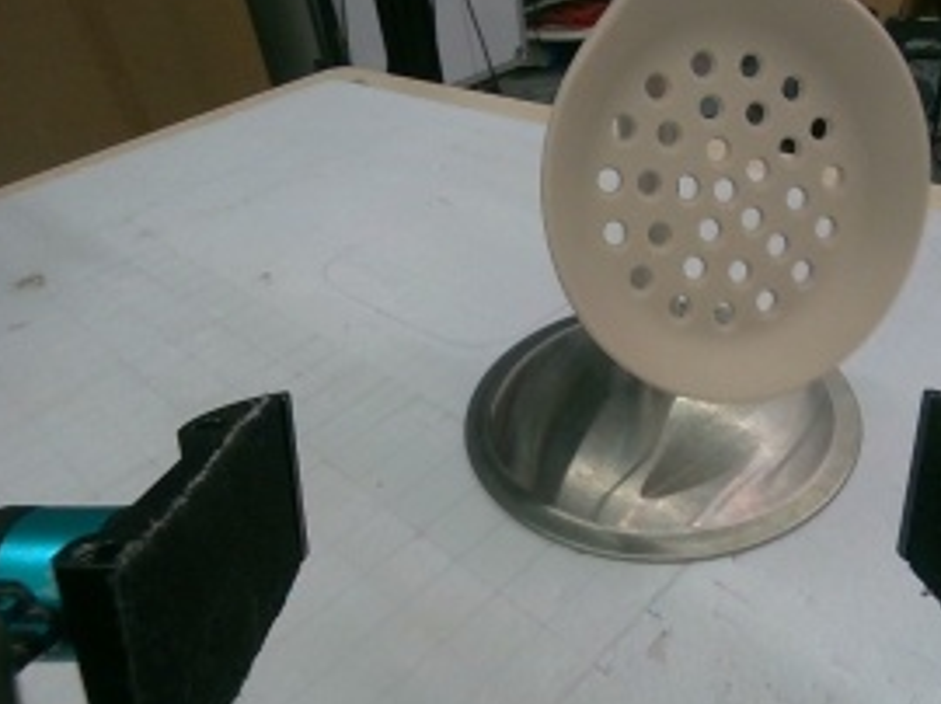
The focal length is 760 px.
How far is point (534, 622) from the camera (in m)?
0.226
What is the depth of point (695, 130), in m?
0.210
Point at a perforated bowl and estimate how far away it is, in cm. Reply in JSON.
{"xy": [737, 151], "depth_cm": 21.0}
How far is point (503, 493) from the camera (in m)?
0.265
